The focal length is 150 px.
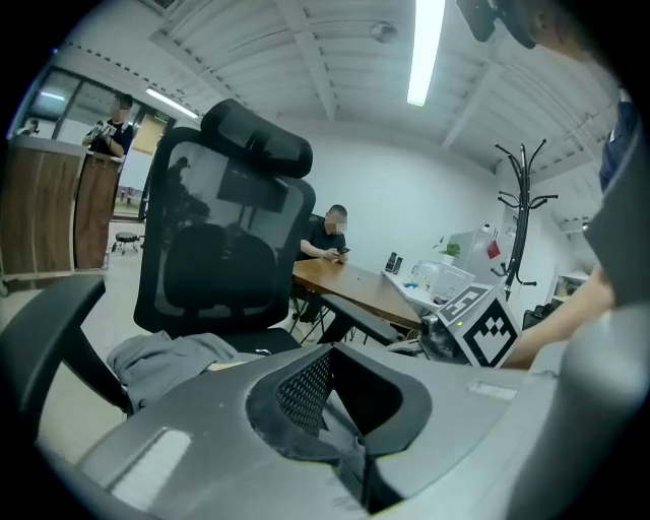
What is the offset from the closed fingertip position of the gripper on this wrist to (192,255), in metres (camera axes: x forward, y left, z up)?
(0.194, 0.339, 0.070)

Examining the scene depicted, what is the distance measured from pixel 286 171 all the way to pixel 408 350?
0.544 metres

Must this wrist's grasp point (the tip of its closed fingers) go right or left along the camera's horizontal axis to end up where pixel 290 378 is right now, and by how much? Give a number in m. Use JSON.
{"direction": "left", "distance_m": 0.026}

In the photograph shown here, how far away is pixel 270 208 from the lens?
1.437 ft

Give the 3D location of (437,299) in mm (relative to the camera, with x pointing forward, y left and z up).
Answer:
(792, -653, -221)

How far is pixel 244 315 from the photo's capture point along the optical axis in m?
0.437

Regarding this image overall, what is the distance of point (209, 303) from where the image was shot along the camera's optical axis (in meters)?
0.352

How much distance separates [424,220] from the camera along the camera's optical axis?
5.434ft

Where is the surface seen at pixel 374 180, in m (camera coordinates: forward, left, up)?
(1.761, -0.585, 1.036)

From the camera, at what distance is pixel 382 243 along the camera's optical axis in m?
1.785

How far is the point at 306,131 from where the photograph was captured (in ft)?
6.369

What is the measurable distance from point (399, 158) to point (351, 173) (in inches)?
26.11

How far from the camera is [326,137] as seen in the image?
187.5 centimetres

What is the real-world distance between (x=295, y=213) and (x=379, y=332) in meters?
0.431

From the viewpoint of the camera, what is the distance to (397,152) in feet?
5.471

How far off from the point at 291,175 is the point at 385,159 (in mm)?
1848

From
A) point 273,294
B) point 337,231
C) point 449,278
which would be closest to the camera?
point 273,294

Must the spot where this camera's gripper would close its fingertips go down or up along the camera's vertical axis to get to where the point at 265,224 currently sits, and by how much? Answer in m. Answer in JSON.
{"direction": "up", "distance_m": 0.165}

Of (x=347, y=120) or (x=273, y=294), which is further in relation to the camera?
(x=347, y=120)

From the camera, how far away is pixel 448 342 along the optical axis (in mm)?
127

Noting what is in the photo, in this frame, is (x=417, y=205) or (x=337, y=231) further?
(x=417, y=205)

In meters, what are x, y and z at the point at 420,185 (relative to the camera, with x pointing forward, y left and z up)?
(1.632, -1.163, 0.963)

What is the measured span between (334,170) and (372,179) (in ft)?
1.689

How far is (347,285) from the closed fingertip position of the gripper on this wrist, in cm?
56.1

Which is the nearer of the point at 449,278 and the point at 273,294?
the point at 273,294

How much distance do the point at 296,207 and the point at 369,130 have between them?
2.197 metres

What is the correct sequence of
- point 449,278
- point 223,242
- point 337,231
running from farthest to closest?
point 337,231 > point 449,278 > point 223,242
